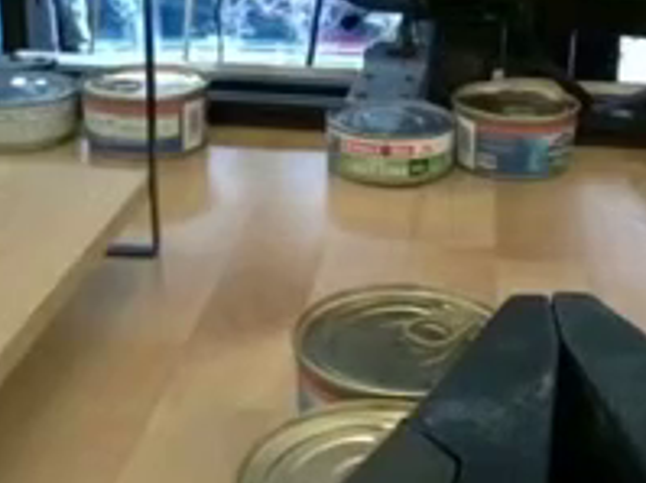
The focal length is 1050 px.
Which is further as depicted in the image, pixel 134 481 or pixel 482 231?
pixel 482 231

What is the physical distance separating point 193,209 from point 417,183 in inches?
5.39

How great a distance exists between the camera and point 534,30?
28.75 inches

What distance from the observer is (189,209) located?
1.995ft

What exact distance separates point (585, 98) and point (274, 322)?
1.090ft

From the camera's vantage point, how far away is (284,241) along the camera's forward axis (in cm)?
56.9

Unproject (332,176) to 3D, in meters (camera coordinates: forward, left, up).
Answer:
(0.655, -0.008, 0.041)

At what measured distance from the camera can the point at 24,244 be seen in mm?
464

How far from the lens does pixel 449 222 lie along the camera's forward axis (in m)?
0.59

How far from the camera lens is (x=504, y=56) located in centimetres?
72.6

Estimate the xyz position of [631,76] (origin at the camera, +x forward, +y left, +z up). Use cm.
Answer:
(93.3, -28.4, 15.2)

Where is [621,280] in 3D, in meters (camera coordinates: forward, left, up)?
(0.531, -0.154, -0.020)

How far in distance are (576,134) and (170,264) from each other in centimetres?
32.8

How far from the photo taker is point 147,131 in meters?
0.68

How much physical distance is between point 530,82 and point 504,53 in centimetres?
3.5

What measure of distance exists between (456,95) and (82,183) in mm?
273

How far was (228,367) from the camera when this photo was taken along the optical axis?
0.46 meters

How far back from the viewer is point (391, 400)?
0.37 meters

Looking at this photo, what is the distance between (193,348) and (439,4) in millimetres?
301
